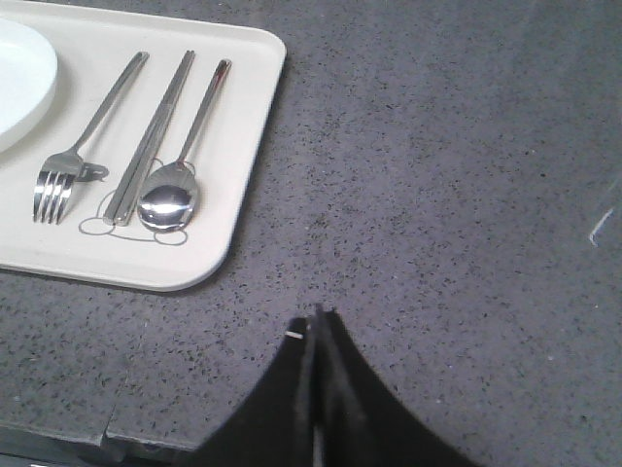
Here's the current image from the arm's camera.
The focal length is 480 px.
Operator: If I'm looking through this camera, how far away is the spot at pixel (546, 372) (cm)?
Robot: 25.8 centimetres.
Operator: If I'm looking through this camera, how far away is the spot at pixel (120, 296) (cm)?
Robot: 27.6 centimetres.
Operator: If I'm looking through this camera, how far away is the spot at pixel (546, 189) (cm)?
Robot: 33.9 centimetres.
